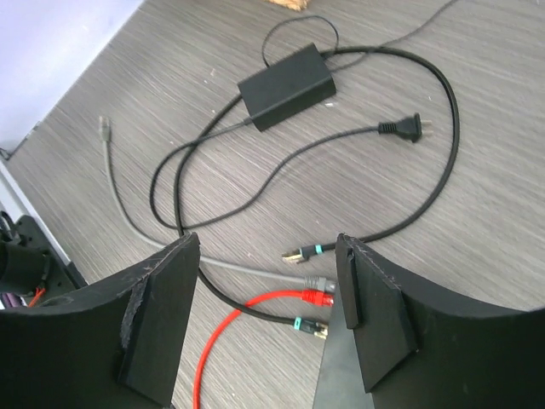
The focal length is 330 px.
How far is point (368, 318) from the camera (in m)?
0.11
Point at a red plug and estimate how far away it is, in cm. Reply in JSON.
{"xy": [320, 298], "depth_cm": 32.2}
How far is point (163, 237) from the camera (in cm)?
42.2
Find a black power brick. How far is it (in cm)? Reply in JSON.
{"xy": [295, 83], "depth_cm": 38.1}
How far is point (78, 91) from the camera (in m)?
0.57
